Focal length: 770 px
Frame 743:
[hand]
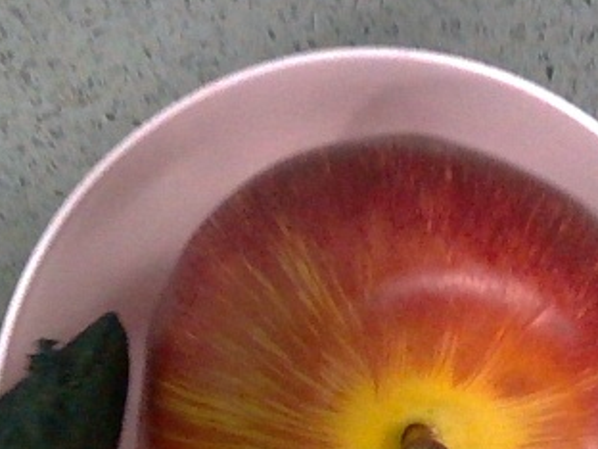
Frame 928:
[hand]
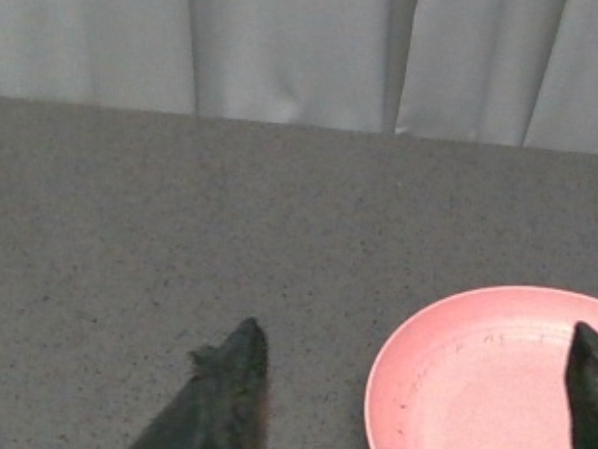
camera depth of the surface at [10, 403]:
18.3 inches.
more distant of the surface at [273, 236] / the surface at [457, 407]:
The surface at [273, 236].
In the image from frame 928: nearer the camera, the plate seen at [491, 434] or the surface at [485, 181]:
The plate seen at [491, 434].
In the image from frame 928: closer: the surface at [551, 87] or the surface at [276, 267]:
The surface at [276, 267].
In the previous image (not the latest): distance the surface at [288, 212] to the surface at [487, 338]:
1.1 inches.
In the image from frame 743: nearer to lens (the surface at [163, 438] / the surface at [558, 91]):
The surface at [163, 438].
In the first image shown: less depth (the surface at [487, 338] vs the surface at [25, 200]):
The surface at [487, 338].
